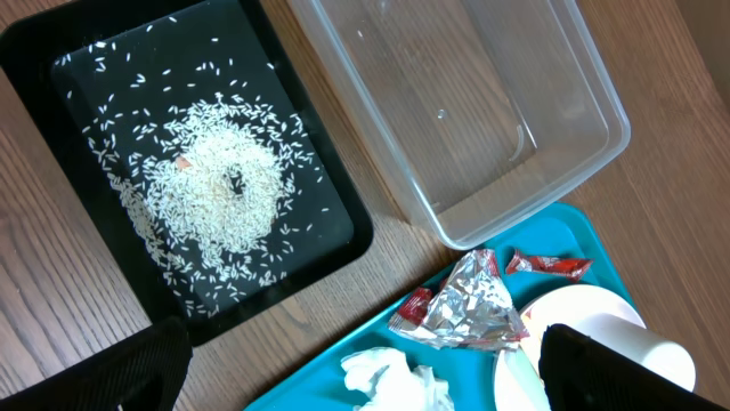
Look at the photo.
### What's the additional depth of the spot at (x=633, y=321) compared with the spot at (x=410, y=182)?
About 11.6 centimetres

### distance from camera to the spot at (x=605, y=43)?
About 40.6 centimetres

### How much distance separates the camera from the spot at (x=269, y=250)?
About 33.0 centimetres

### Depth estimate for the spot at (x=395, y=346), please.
About 35.0 centimetres

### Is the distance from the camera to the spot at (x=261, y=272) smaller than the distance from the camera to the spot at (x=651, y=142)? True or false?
True

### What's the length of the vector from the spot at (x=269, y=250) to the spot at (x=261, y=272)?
About 2.0 centimetres

